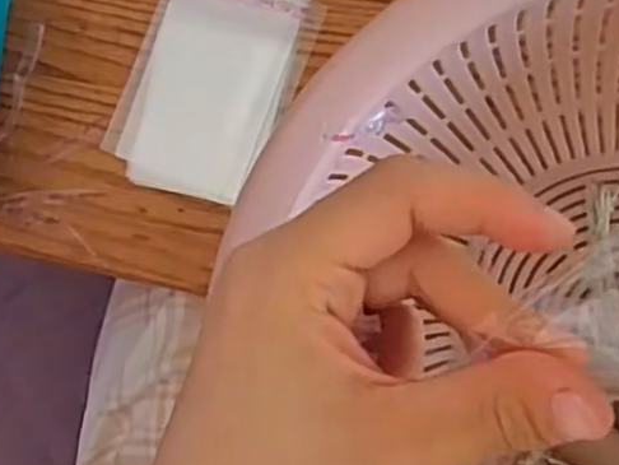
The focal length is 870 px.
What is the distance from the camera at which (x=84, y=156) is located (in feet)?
1.265

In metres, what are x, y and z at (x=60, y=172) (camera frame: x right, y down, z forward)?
(-0.113, -0.027, 0.388)

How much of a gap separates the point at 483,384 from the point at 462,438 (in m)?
0.012

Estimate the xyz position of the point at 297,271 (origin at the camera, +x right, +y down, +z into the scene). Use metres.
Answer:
(-0.003, 0.008, 0.187)

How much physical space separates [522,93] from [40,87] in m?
0.210

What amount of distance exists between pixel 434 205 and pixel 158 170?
8.54 inches

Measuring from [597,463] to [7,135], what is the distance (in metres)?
0.282

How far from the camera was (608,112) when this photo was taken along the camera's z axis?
0.344 metres

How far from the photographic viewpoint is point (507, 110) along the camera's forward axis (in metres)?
0.338

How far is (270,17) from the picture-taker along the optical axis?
37.0 cm

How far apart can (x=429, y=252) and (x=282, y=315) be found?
3.7cm

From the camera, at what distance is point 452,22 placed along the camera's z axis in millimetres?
256

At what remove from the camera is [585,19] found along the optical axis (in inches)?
11.58

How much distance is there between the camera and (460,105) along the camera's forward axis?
326 millimetres

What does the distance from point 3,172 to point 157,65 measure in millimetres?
87

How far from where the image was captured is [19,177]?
39.0 cm

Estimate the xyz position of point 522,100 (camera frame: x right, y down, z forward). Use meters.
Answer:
(0.080, -0.051, 0.334)

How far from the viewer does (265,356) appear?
0.617 ft

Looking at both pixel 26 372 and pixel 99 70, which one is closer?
pixel 99 70
